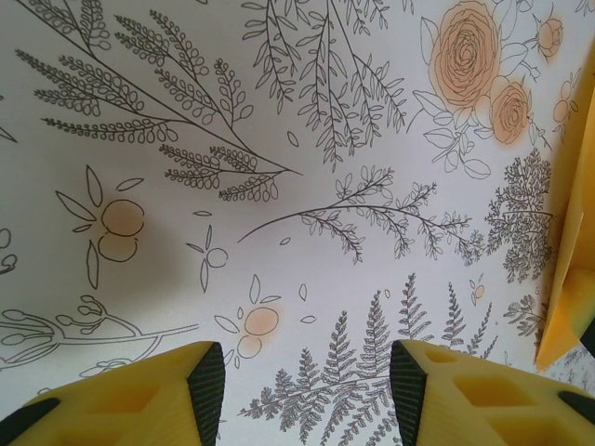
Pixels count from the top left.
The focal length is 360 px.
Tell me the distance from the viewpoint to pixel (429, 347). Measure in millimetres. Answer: 84 mm
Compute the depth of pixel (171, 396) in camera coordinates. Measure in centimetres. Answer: 6.4 cm
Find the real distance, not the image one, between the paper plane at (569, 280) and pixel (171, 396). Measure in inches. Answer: 10.3 in
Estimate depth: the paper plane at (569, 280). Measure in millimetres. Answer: 234 mm
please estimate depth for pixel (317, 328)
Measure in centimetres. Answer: 14.1 cm
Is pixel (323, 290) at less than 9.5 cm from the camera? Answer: Nope
